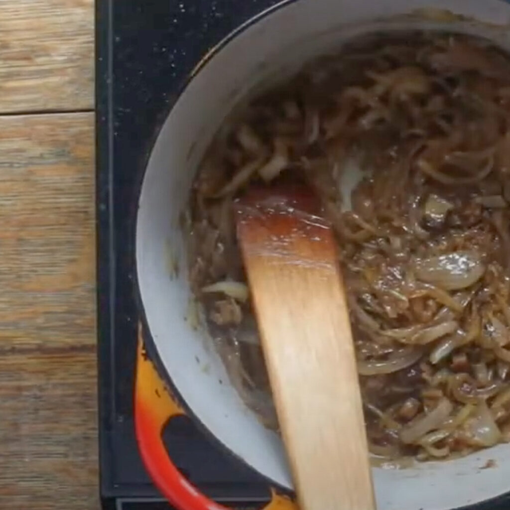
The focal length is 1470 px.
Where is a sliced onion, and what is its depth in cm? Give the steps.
Pixel: (450, 270)
Endpoints: (415, 272), (484, 268)
Size in the image = √((484 - 415)² + (272 - 268)²) = 69 px
Actual size ≈ 3.8 cm
Depth = focal length × actual size / size in the image = 1470 × 3.8 / 69 = 81.0 cm
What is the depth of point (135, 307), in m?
0.729
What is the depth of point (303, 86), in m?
0.789
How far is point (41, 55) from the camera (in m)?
0.799
